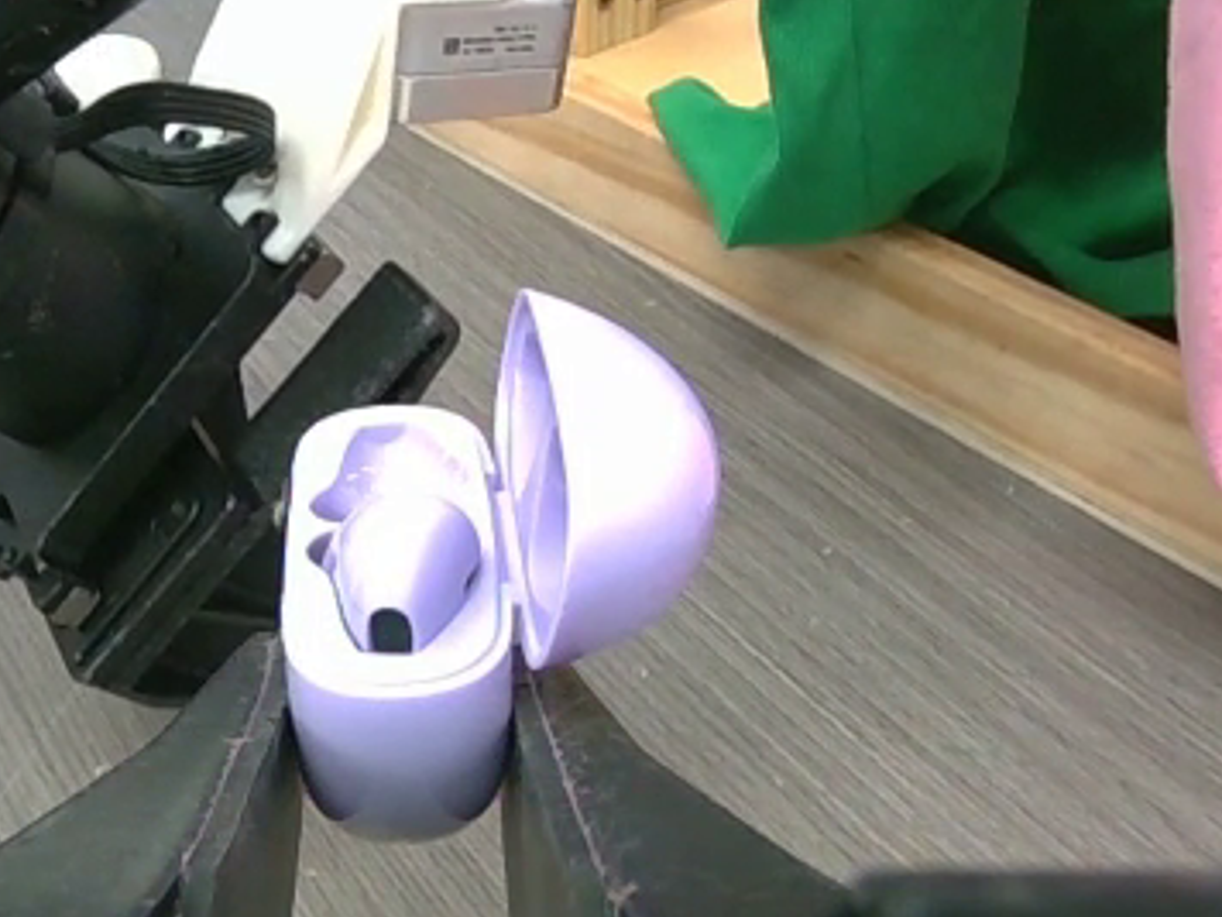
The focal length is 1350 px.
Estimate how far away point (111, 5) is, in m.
0.171
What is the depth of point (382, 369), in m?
0.249
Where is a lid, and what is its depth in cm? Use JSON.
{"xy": [602, 437], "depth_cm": 11.4}
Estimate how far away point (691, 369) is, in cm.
43.9
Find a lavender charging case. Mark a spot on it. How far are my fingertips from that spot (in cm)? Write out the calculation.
Where the fingertips would meet: at (401, 668), depth: about 14.9 cm
Lavender charging case: at (451, 551), depth: about 11.7 cm
Ahead = object depth - fingertip depth = 11.7 - 14.9 = -3.2 cm
Right of the fingertips: about 0.5 cm
Down from the fingertips: about -1.4 cm
Total distance = sqrt(ahead^2 + right^2 + down^2) = sqrt((-3.2)^2 + 0.5^2 + (-1.4)^2) = 3.5 cm
